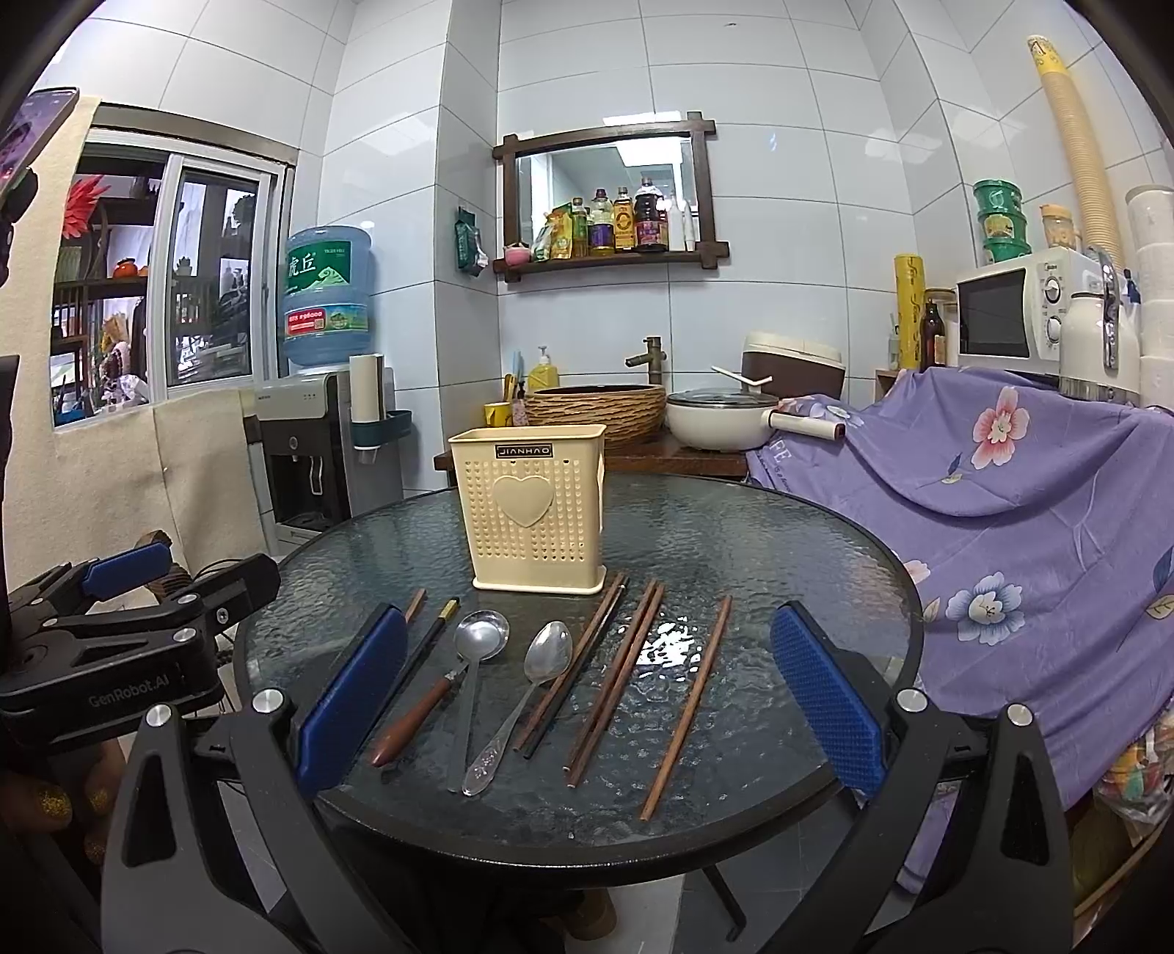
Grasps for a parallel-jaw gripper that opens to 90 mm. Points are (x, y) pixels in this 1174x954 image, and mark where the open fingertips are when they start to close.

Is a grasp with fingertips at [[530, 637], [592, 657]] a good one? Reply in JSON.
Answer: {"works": true}

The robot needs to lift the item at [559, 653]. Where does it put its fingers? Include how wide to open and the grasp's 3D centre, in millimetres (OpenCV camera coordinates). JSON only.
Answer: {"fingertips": [[524, 638], [592, 668]], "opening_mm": 69, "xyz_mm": [-23, 136, 326]}

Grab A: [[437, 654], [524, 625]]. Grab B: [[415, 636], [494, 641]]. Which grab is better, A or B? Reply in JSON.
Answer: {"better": "A", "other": "finger_hits_object"}

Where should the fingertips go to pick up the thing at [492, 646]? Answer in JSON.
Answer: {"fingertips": [[444, 649], [523, 637]]}

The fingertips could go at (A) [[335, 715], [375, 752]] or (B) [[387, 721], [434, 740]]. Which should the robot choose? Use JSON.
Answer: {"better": "B", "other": "finger_hits_object"}

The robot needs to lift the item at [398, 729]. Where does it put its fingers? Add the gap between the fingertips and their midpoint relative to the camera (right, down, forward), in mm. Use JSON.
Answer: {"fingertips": [[403, 710], [441, 723]], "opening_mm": 32, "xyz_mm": [-111, 163, 259]}

